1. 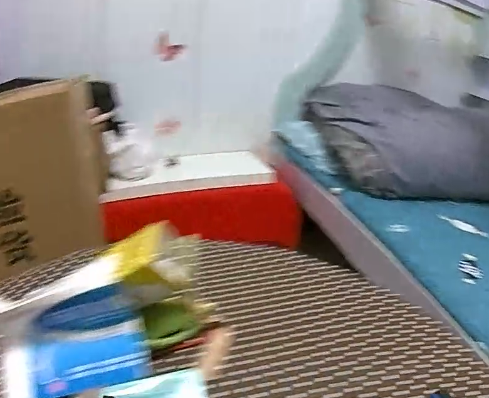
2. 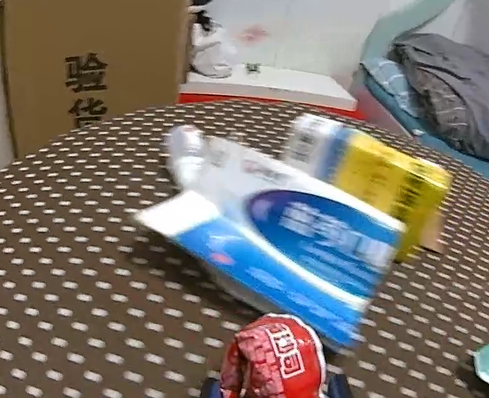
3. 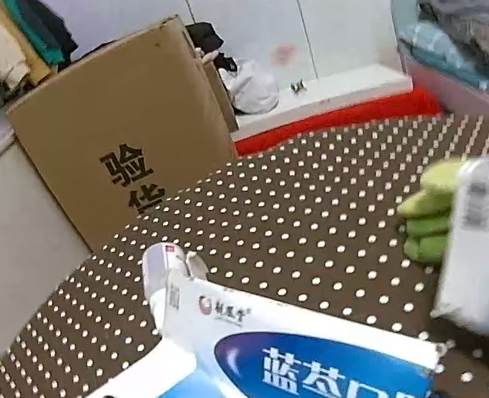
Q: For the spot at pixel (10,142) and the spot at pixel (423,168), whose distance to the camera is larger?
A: the spot at pixel (10,142)
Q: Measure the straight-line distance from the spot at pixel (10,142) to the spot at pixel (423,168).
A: 92 cm
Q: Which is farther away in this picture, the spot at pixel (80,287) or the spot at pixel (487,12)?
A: the spot at pixel (487,12)
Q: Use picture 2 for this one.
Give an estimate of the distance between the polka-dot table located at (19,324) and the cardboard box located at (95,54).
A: 85 cm
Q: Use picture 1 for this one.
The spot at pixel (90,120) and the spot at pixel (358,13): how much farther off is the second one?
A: 42 cm
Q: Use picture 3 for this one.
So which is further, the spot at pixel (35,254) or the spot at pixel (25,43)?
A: the spot at pixel (25,43)
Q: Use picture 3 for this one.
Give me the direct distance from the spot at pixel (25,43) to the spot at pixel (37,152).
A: 37 cm
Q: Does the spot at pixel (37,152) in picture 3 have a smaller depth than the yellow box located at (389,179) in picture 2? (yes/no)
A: no
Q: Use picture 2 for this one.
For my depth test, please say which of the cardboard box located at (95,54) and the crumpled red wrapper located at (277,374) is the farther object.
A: the cardboard box
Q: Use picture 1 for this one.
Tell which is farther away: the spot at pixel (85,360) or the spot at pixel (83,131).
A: the spot at pixel (83,131)
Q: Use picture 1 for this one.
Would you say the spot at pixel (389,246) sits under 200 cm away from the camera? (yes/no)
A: yes
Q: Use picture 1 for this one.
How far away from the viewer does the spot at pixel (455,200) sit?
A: 135 cm
